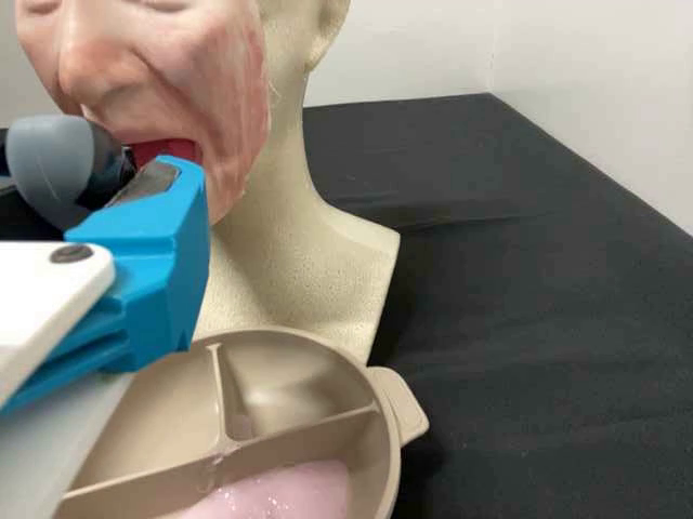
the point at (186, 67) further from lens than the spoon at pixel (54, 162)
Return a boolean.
True
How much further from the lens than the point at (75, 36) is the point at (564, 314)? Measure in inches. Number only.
7.4
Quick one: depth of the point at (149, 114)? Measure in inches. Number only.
8.3
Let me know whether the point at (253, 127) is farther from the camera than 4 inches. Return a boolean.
True
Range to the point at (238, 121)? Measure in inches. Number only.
9.3
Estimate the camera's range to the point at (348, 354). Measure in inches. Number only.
11.2
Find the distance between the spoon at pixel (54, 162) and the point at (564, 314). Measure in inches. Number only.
14.7
